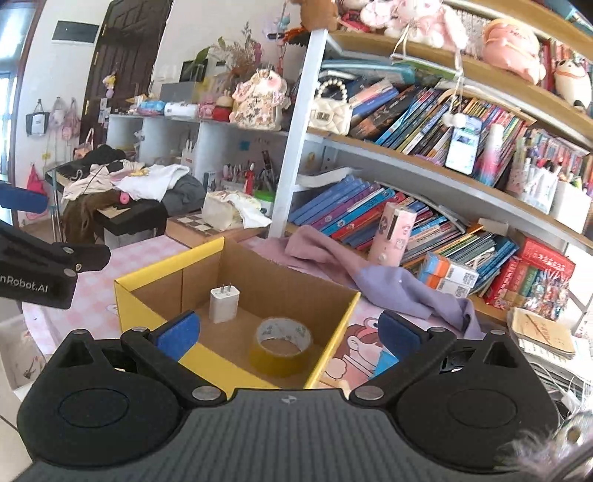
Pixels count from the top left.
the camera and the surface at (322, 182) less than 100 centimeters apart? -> Yes
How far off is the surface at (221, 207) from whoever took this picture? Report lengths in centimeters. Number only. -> 62.1
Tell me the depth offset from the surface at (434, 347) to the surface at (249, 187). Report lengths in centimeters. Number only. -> 73.3
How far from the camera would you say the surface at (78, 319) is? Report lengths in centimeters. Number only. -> 32.8
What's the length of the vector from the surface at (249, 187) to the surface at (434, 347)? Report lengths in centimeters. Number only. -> 77.9
